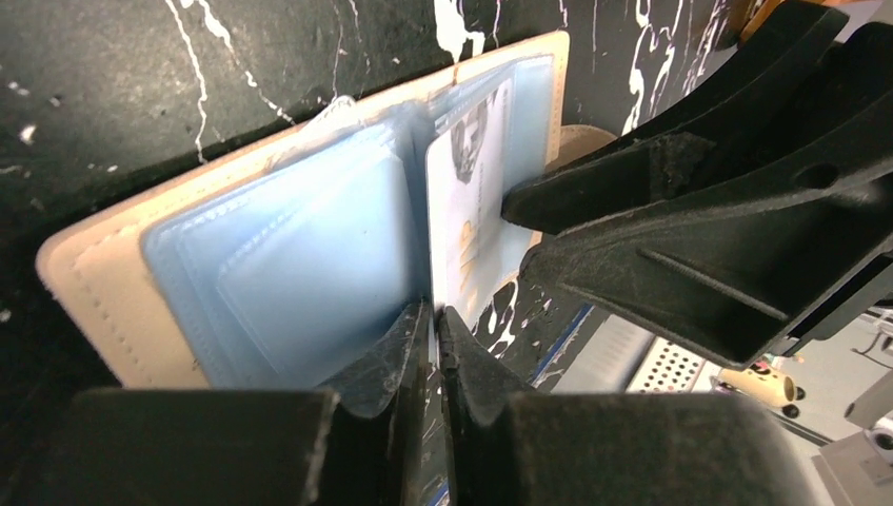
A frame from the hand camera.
Would cropping away the right half of this picture keep the part of the beige card holder at pixel (94, 273) in view?

yes

If you covered the half of the photo that does show the part of the beige card holder at pixel (94, 273), which half would stay visible, right or left?

right

